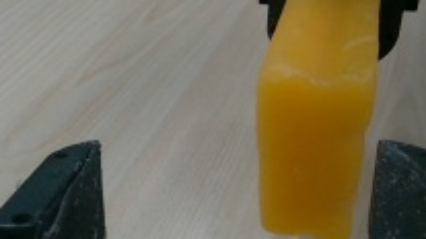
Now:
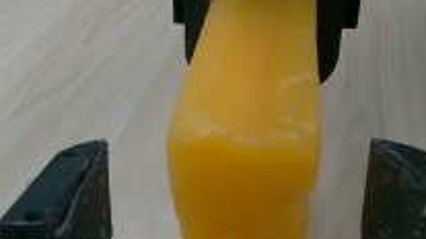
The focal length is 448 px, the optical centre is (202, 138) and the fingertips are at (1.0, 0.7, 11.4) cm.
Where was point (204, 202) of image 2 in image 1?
[280, 134]
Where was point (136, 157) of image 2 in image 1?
[191, 123]
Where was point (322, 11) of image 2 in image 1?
out of view
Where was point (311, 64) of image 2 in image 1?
[373, 31]
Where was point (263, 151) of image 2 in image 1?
[331, 90]
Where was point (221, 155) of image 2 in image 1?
[298, 92]
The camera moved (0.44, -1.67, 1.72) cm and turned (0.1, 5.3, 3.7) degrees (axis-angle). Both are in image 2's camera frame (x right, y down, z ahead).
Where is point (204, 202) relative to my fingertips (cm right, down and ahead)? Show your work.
In image 1: (280, 134)
Lens distortion: small
With the camera's turn undone = (280, 134) rotated by (-0.1, -5.3, -3.7) degrees = (237, 131)
Shift in y = 131 - 202 = -71 px
Pixels from centre = 131 - 138 = -7 px
Depth = (focal length · move down - pixels from centre · move ahead) / shift = (448 · (-1.67) - (-7) · 1.72) / (-71) = (-748.16 - (-12.04)) / (-71) = -736.12 / (-71) = 10.4 cm
Right of the camera = (x - centre x) · depth / focal length = (204 - 202) · 10.4 / 448 = 0.0 cm
Down from the camera = (y - centre y) · depth / focal length = (202 - 138) · 10.4 / 448 = 1.5 cm
From the fingertips = (right, down, depth) - fingertips = (0.0, 1.5, 10.4) - (1.0, 0.7, 11.4) = (-1.0, 0.8, -1.0) cm
Would closing now pinch that exact spot? yes
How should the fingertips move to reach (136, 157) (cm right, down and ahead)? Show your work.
In image 1: (191, 123)
Lens distortion: small
With the camera's turn undone = (191, 123) rotated by (-0.1, -5.3, -3.7) degrees = (148, 126)
Shift in y = 126 - 157 = -31 px
Pixels from centre = 126 - 138 = -12 px
Depth = (focal length · move down - pixels from centre · move ahead) / shift = (448 · (-1.67) - (-12) · 1.72) / (-31) = (-748.16 - (-20.64)) / (-31) = -727.52 / (-31) = 23.5 cm
Right of the camera = (x - centre x) · depth / focal length = (136 - 202) · 23.5 / 448 = -3.5 cm
Down from the camera = (y - centre y) · depth / focal length = (157 - 138) · 23.5 / 448 = 1.0 cm
From the fingertips = (right, down, depth) - fingertips = (-3.5, 1.0, 23.5) - (1.0, 0.7, 11.4) = (-4.5, 0.3, 12.1) cm
Would closing now pinch that exact spot? no
